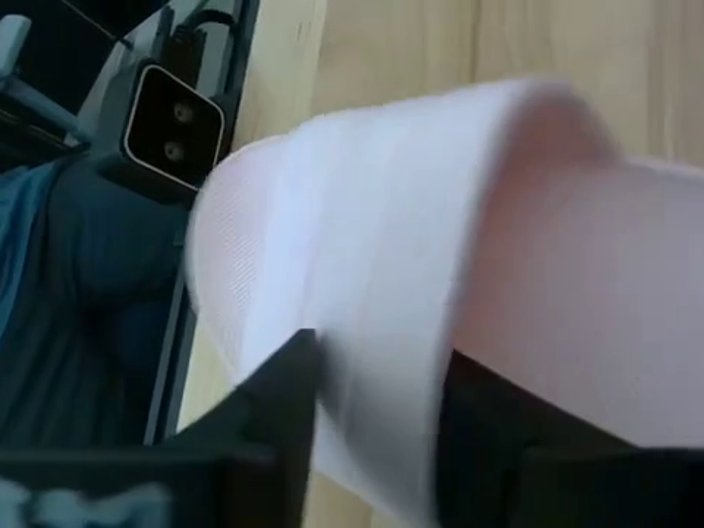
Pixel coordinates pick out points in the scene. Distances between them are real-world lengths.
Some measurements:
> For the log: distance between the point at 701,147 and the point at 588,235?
That's roughly 5.1 centimetres.
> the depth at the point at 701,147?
Somewhere near 13.2 centimetres.
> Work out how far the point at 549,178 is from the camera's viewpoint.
11.3 centimetres from the camera.
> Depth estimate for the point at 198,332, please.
Estimated at 20.0 centimetres.
